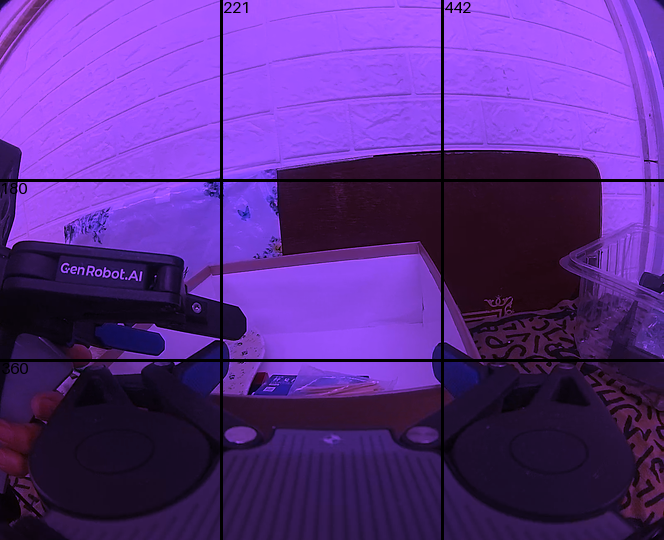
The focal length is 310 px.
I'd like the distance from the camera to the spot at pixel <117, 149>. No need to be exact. ~410 millimeters
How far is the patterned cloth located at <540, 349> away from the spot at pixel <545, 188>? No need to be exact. ~226 millimeters
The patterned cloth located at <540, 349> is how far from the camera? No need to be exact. ~310 millimeters
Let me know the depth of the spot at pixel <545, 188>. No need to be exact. ~358 millimeters
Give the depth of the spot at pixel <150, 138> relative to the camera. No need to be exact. ~404 millimeters
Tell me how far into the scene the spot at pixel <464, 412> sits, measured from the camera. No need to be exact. ~63 millimeters
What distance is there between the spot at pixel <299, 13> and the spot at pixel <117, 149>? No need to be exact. ~376 millimeters
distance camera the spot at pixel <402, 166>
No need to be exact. ~371 millimeters
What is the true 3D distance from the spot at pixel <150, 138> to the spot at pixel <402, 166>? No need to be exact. ~396 millimeters
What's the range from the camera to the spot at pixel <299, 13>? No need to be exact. ~337 millimeters
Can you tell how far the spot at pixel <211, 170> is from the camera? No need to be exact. ~418 millimeters
